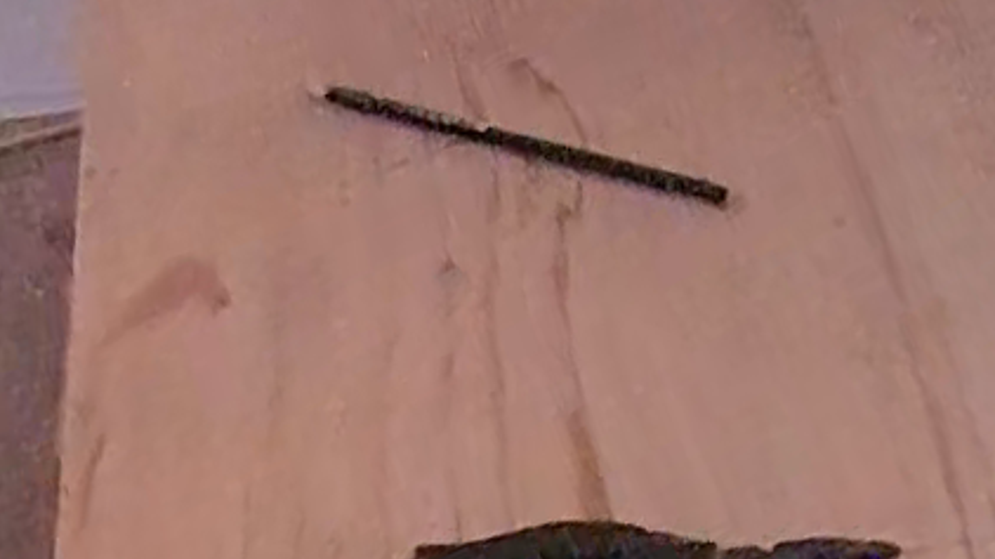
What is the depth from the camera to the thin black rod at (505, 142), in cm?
49.4
